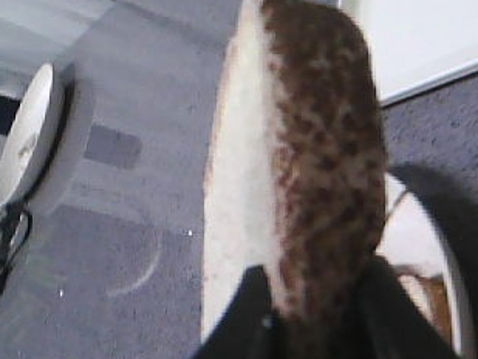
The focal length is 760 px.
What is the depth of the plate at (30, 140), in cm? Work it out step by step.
Real size ≈ 19.1 cm
Edges: (5, 205), (55, 75)
Size in the image = sqrt((55 - 5)^2 + (205 - 75)^2) = 139 px
Distance = focal length * real size / size in the image = 760 * 19.1 / 139 = 104.4 cm
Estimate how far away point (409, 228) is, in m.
0.34
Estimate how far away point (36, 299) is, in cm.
84.7
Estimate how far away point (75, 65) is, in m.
1.08
